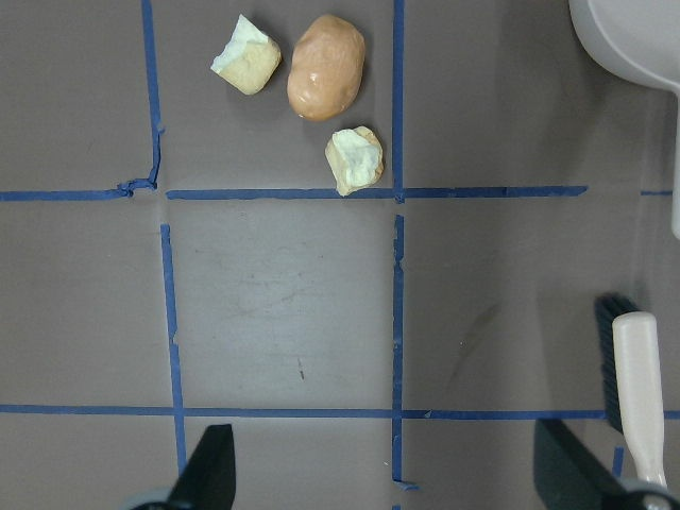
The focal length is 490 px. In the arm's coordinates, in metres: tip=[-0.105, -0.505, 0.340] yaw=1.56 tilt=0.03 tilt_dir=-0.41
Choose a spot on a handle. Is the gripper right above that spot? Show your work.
Handle: pixel (635, 344)
Where the gripper would land: (361, 263)
Gap right in the image: about 0.251 m
Gap up in the image: about -0.071 m
Image right, in the arm's axes = (cos(yaw), sin(yaw)) = (cos(1.56), sin(1.56)) = (0.011, 1.000)
Image up, in the arm's axes = (-sin(yaw), cos(yaw)) = (-1.000, 0.011)
Move = gap right * image right + gap up * image up = 0.251 * (0.011, 1.000) + (-0.071) * (-1.000, 0.011) = (0.074, 0.250) m
Target = tip + move = (-0.105, -0.505) + (0.074, 0.250) = (-0.031, -0.255) m
Distance to move = sqrt(0.074^2 + 0.250^2) = 0.261 m
Lined up (within 0.02 m)? 0.261 >= 0.02, so no
